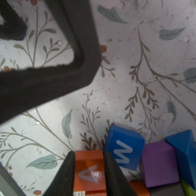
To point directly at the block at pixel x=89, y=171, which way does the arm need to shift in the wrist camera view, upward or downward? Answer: down
